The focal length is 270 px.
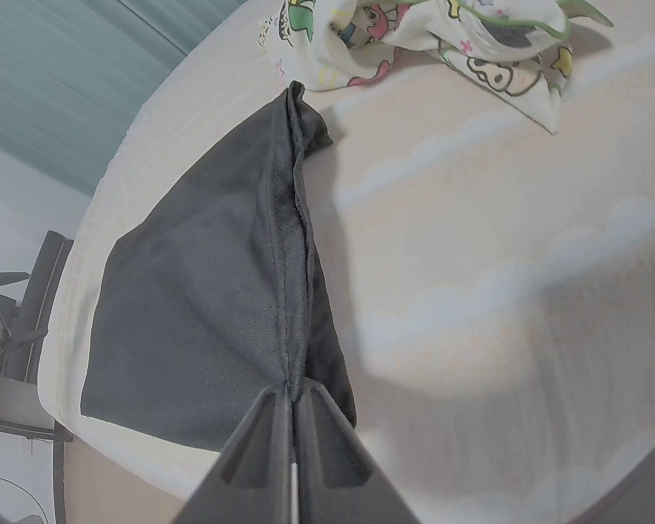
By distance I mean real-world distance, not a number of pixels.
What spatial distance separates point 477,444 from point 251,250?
0.439ft

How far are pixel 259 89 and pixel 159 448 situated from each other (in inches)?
14.11

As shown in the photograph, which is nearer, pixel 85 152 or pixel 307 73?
pixel 307 73

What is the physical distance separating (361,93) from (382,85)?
0.65 inches

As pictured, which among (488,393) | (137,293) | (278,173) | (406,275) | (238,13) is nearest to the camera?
(488,393)

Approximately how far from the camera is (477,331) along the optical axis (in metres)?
0.090

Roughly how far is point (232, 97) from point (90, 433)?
47.1 centimetres

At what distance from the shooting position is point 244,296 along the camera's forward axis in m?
0.134

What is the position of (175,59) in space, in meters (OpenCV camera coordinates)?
(-0.822, -1.153, 1.101)

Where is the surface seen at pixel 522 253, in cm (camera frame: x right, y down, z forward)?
(7.4, -0.2, 9.1)

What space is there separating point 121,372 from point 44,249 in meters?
2.345

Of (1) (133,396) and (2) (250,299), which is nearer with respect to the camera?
(2) (250,299)

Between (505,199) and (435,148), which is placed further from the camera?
(435,148)

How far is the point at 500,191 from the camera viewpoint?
0.337ft

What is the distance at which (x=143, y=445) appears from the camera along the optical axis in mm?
153

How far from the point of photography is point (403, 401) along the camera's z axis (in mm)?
94

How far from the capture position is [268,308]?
0.123 metres

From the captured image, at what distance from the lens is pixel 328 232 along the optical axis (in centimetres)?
14.2

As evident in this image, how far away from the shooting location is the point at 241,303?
134mm

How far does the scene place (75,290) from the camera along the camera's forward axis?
1.419 feet

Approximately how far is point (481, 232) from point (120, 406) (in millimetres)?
266

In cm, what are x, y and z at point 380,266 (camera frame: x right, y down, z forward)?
(2.4, 0.2, 12.0)

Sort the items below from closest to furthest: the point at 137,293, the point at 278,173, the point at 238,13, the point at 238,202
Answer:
the point at 278,173 → the point at 238,202 → the point at 137,293 → the point at 238,13
